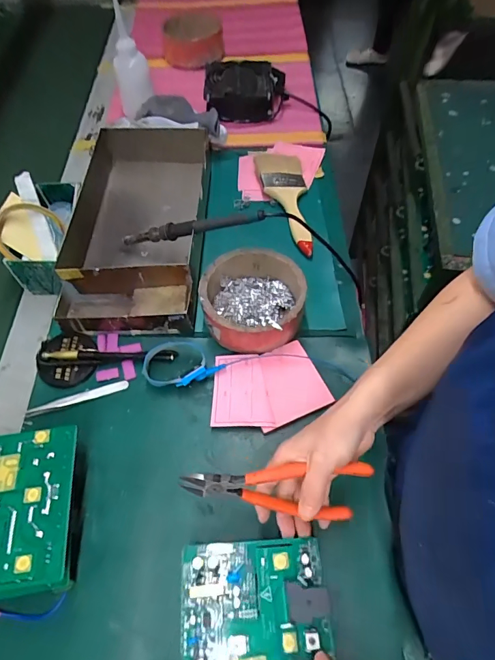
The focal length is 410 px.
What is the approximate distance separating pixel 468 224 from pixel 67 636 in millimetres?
755

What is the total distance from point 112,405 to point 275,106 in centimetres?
57.8

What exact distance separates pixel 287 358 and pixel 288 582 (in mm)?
219

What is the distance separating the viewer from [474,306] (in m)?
0.331

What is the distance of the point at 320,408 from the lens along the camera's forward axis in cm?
44.2

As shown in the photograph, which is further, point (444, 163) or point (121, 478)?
point (444, 163)

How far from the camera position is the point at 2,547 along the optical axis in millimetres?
343

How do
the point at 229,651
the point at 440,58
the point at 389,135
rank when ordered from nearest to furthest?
the point at 229,651
the point at 389,135
the point at 440,58

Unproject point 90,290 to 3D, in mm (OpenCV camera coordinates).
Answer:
(-193, -49, 501)

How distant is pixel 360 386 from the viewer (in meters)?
0.338

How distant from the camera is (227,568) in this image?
33.4 cm

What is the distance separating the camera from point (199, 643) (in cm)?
30.6

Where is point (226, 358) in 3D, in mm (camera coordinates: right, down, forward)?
(-24, 33, 474)

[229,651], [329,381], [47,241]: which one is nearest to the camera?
[229,651]

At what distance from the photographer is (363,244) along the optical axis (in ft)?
4.292

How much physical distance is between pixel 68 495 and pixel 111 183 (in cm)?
46.4

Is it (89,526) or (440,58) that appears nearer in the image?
(89,526)

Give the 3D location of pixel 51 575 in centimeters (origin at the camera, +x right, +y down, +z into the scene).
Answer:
(-15.9, 19.9, 33.1)

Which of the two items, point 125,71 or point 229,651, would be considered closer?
point 229,651

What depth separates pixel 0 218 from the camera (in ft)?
1.601

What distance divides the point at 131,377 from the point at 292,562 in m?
0.258

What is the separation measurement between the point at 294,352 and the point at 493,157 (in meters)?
0.615

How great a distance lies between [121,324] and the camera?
47.7cm
